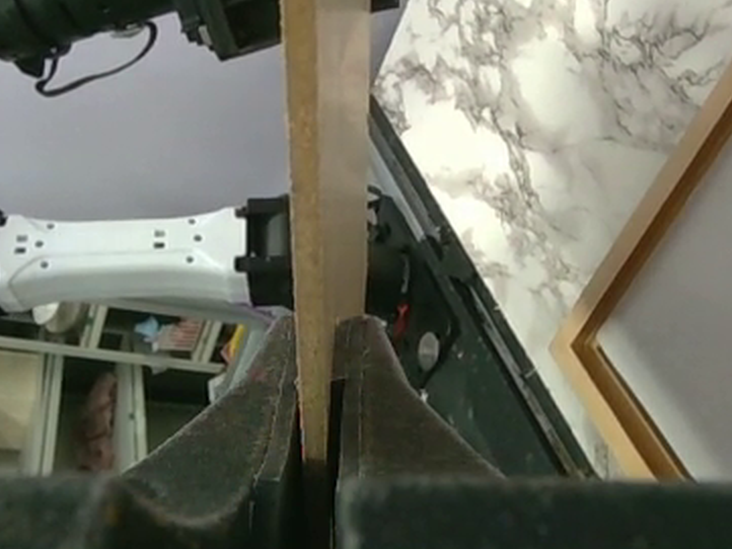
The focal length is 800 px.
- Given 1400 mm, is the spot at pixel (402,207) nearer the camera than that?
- Yes.
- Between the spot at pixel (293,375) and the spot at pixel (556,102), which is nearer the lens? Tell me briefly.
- Looks like the spot at pixel (293,375).
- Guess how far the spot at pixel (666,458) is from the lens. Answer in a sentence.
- The depth is 406 mm.
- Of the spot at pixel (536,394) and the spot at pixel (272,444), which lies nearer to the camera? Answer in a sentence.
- The spot at pixel (272,444) is closest.
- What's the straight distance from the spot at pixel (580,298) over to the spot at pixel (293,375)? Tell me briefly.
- Roughly 380 mm in a straight line.
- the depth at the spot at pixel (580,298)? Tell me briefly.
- About 463 mm.
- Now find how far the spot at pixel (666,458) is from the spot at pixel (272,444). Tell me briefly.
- 367 mm or so.
